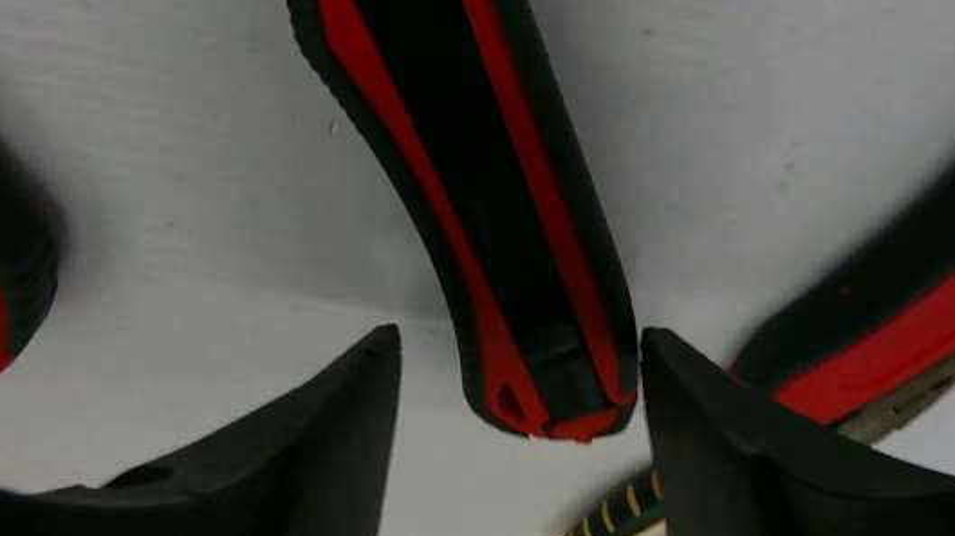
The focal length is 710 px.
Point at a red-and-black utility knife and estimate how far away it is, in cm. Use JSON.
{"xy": [414, 22], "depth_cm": 10.0}
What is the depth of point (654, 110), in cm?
13.0
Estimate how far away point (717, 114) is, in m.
0.13
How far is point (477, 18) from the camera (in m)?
0.10
